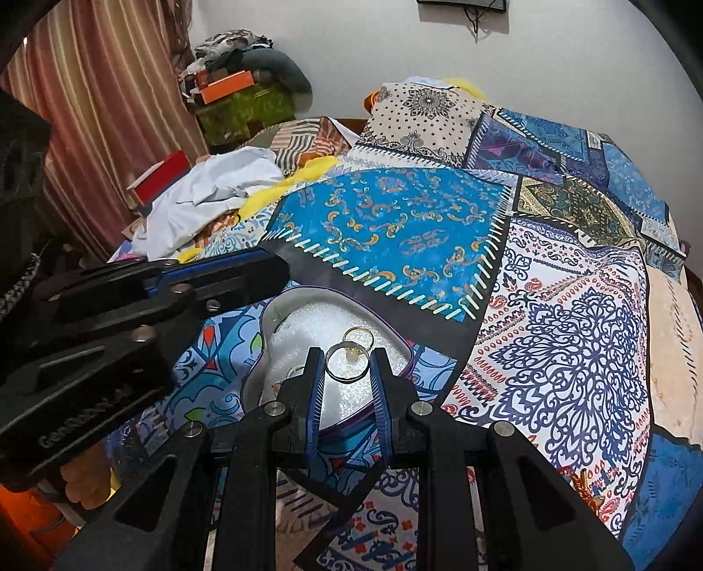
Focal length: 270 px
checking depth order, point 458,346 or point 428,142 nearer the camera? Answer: Point 458,346.
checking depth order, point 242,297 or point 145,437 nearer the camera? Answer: Point 242,297.
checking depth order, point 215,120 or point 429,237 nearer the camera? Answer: Point 429,237.
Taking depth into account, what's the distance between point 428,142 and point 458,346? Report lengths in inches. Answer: Around 16.1 in.
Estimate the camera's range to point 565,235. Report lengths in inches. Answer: Around 7.8 in.
